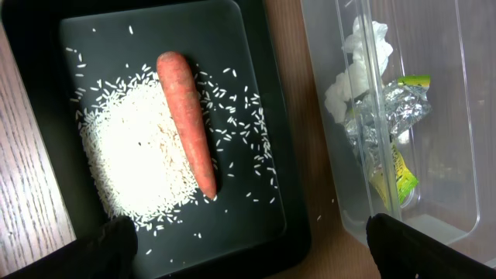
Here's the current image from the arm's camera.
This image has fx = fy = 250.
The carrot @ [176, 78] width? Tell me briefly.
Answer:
roughly 0.9 in
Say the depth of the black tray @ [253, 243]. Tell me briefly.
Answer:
Maybe 10.5 in.
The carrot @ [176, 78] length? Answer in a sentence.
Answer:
It measures roughly 5.3 in.
